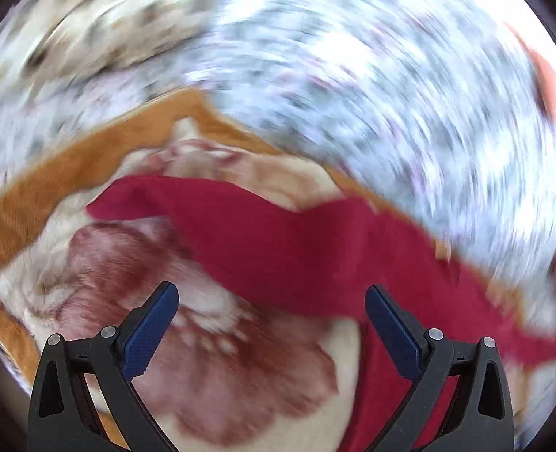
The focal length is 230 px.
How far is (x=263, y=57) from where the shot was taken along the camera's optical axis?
305 mm

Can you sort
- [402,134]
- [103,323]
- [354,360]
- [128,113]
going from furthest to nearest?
1. [402,134]
2. [128,113]
3. [354,360]
4. [103,323]

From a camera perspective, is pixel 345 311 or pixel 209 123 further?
pixel 209 123

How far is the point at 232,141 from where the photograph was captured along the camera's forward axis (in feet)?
1.090

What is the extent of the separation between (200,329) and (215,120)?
1.115 ft

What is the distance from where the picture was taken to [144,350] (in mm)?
67

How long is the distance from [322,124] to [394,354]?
0.356 m

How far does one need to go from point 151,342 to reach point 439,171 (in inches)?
18.49

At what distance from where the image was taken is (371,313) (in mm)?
105

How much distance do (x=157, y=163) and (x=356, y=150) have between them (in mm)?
314

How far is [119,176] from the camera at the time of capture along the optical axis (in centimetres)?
22.0

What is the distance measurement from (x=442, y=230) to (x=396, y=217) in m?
0.181

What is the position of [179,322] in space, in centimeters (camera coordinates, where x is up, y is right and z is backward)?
(-7.9, -7.9, -15.9)

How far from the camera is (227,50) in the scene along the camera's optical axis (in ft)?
0.989

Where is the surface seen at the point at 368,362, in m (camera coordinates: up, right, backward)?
(-0.134, 0.089, -0.179)

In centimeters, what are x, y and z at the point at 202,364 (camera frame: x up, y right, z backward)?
(-10.8, -5.8, -14.5)

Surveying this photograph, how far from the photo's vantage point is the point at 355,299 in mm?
189

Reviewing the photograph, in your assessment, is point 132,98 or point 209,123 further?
point 209,123

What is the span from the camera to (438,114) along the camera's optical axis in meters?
0.297

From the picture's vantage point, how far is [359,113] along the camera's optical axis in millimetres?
328

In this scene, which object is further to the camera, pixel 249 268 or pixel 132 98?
pixel 132 98

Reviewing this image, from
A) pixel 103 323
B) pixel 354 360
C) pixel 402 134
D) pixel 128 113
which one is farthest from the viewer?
pixel 402 134

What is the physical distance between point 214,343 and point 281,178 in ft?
0.727
